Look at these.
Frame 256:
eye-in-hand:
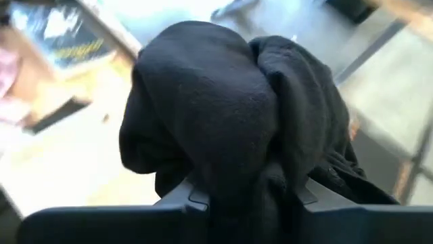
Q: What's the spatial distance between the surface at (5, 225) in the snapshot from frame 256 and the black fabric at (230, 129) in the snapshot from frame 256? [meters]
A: approx. 0.481 m
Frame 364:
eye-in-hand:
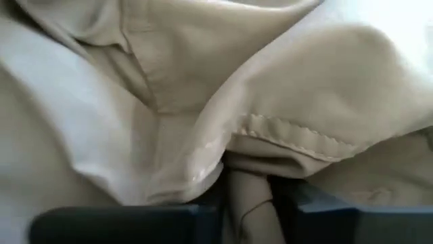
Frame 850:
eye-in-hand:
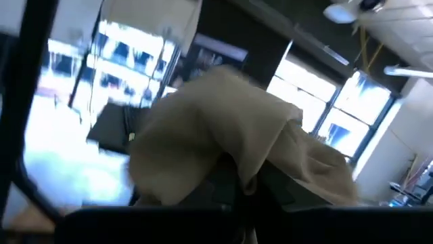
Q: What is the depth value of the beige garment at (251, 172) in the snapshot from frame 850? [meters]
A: approx. 0.084 m
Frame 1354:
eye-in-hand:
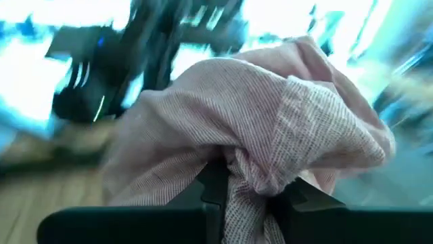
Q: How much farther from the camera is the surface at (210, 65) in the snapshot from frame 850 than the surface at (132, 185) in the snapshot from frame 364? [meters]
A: 3.263 m
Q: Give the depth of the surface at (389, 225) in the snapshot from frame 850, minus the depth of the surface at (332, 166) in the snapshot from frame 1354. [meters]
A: -0.055 m
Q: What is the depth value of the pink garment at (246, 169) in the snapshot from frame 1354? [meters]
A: approx. 0.075 m
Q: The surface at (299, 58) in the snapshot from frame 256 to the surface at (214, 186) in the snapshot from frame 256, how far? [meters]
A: approx. 0.062 m
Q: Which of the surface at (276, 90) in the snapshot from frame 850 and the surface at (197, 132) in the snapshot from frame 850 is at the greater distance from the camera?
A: the surface at (276, 90) in the snapshot from frame 850
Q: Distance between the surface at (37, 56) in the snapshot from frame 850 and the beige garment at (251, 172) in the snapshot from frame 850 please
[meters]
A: approx. 0.569 m
